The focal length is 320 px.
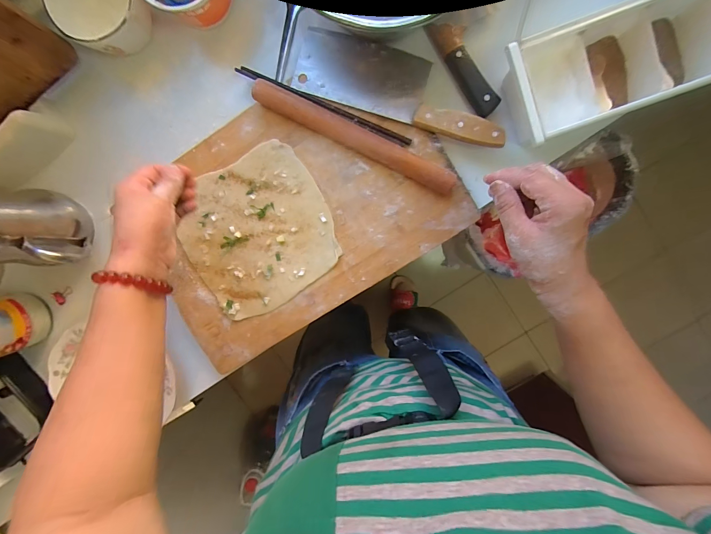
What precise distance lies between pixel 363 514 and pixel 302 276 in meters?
0.308

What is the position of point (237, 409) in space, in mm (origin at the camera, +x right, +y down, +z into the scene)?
(-468, 568, 1260)

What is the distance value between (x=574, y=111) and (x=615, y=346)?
28.7cm

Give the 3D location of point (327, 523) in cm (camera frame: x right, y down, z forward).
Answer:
(-1.6, 15.0, 18.5)

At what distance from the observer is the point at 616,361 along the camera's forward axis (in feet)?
0.901

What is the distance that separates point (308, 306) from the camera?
0.461 m

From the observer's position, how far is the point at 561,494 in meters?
0.190

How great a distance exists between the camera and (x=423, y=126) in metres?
0.410

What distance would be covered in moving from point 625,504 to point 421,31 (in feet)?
1.672

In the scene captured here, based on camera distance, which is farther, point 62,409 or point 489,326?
point 489,326

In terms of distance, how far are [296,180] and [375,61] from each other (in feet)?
0.601

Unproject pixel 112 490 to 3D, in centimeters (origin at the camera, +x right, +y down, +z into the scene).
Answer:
(-18.5, 17.0, 24.0)

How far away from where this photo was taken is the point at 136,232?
29.8 cm

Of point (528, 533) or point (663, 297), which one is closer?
point (528, 533)

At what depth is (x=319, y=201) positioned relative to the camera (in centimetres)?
43.9

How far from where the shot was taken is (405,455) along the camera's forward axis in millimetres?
220

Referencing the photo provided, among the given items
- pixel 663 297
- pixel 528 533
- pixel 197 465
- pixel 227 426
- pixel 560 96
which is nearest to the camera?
pixel 528 533

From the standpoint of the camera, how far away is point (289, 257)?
1.483 feet

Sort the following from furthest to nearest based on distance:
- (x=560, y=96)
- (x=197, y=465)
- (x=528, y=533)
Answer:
(x=197, y=465)
(x=560, y=96)
(x=528, y=533)

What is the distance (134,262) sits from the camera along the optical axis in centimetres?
29.4

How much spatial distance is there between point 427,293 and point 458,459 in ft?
3.790

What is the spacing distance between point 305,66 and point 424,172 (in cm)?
21.2

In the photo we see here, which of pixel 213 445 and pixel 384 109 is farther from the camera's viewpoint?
pixel 213 445
